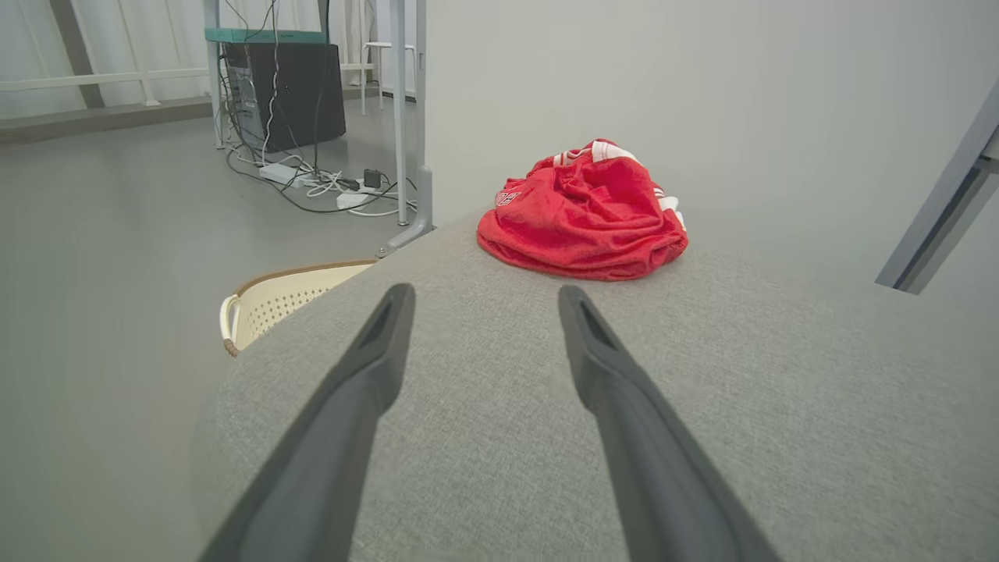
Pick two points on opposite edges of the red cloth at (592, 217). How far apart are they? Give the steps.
True size: about 16.3 cm
Edges: (513, 264), (654, 182)
Apparent size = sqrt((654 - 513)^2 + (264 - 182)^2) = 163 px
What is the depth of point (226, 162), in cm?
174.5
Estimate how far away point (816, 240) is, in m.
0.66
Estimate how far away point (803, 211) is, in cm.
65.8
